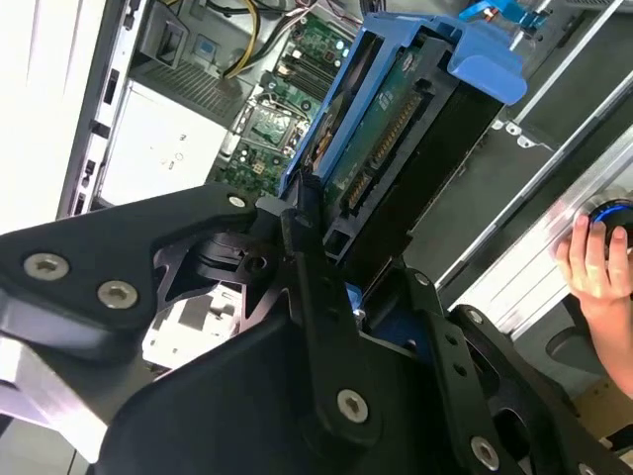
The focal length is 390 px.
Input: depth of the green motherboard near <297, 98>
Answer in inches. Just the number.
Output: 16.9
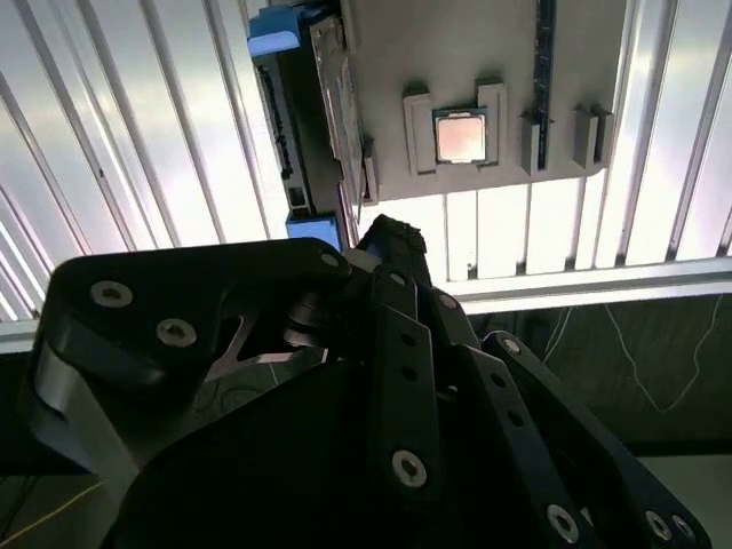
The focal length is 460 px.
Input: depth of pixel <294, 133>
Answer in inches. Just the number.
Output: 6.6
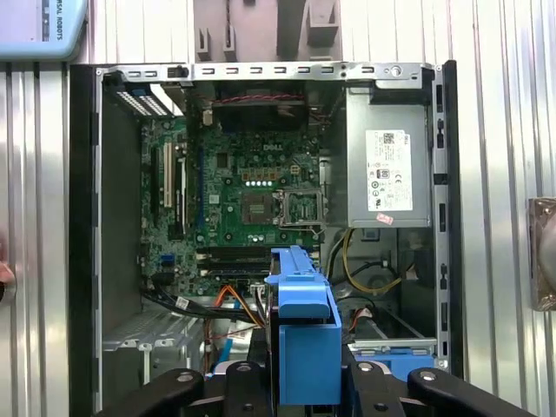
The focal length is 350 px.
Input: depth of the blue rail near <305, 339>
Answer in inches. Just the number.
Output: 4.5
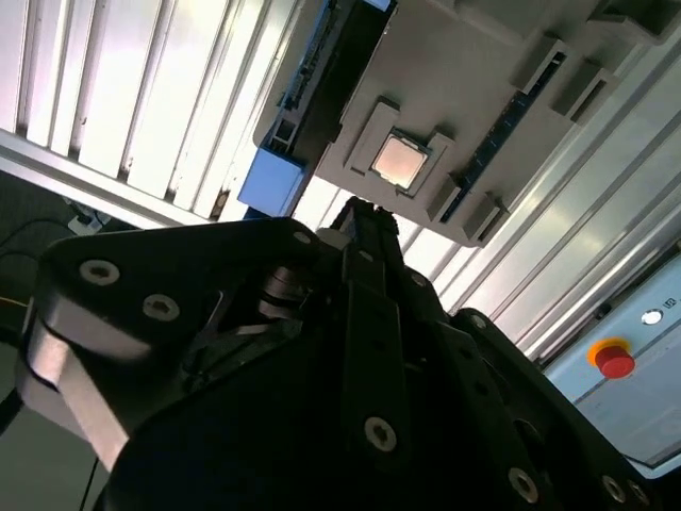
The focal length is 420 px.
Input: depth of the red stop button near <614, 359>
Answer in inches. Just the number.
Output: 14.6
